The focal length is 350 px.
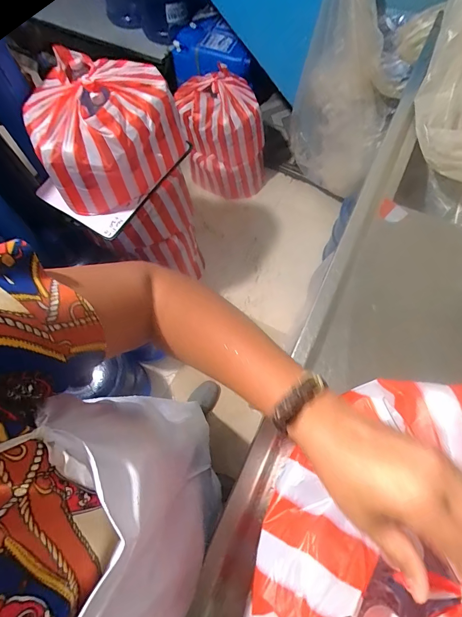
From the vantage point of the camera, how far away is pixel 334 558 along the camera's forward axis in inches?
9.97

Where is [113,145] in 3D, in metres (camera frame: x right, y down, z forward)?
(-0.280, -0.387, 0.832)

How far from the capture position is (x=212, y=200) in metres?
1.63

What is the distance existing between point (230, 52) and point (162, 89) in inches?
44.32

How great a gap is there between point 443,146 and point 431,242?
178 millimetres

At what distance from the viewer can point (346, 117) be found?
4.350 ft

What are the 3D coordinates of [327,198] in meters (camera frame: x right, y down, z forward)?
(0.462, -0.531, 1.687)

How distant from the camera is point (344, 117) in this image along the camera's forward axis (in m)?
1.33

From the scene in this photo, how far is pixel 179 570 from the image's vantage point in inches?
13.08

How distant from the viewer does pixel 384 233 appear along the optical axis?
2.105 ft

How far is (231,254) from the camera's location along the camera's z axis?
1615 millimetres

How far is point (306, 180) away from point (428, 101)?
994mm

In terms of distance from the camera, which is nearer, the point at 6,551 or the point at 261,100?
the point at 6,551

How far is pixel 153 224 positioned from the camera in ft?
3.49

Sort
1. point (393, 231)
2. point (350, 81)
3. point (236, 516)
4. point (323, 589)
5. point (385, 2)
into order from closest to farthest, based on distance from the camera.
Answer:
point (323, 589) → point (236, 516) → point (393, 231) → point (385, 2) → point (350, 81)

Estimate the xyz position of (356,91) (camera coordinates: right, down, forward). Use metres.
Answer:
(0.435, -0.749, 1.211)

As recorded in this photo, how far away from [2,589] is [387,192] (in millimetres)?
739

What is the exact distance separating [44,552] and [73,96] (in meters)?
0.93

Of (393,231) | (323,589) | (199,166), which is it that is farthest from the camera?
(199,166)

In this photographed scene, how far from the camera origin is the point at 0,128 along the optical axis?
3.618ft

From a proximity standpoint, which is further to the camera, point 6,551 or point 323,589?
point 323,589

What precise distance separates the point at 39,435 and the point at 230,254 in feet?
4.69

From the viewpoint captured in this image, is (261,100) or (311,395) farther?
(261,100)
